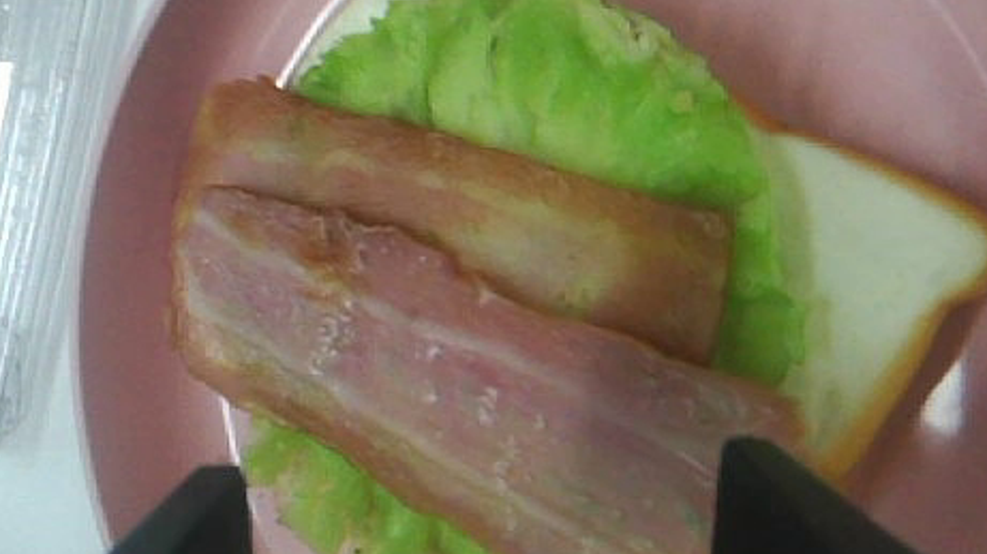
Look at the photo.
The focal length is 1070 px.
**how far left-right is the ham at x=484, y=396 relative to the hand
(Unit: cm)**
0.5cm to the right

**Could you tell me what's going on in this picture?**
A close-up view from above shows two strips of bacon on green lettuce with a slice of white bread underneath, on a pink plate, with dark gripper tips at the bottom edge.

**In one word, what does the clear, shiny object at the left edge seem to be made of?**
Plastic

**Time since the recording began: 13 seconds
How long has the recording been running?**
13 seconds

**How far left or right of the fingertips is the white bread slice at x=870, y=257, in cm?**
6.3cm to the right

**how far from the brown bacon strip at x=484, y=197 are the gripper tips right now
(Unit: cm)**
8.1cm

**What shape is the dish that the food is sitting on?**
It looks round, with a curved rim.

